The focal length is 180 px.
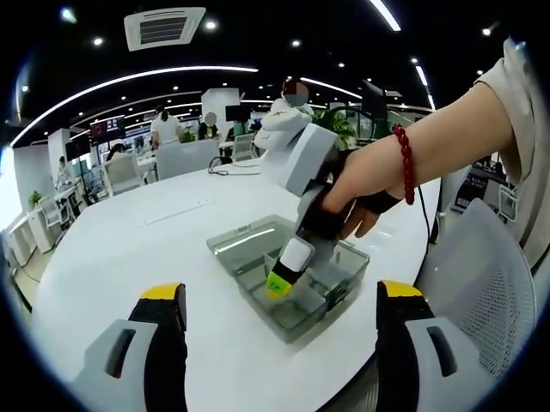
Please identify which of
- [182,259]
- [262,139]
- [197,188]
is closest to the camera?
[262,139]

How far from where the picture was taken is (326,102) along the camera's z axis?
16.745 feet

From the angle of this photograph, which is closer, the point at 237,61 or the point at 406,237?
the point at 406,237

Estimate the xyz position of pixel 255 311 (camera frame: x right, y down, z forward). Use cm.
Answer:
(-3.2, 14.1, 21.1)

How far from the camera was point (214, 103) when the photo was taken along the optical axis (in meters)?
4.711

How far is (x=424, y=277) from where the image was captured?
21.7 cm

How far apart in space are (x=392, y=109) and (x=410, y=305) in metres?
6.373

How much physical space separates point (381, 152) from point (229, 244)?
0.916 ft

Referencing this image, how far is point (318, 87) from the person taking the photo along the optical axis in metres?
4.856

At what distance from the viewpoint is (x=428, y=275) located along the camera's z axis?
0.713 feet

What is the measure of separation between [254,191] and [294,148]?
0.496 meters

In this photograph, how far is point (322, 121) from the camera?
0.634 metres

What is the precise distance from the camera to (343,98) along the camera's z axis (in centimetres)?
499.5

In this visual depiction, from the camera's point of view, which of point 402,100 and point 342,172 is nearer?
point 342,172

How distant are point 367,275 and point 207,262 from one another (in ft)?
0.919

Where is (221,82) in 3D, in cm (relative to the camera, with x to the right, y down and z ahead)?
(-182.8, -383.9, 450.8)

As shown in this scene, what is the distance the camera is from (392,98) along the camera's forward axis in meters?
4.216

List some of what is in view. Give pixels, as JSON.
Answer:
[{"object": "box", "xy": [302, 316]}]
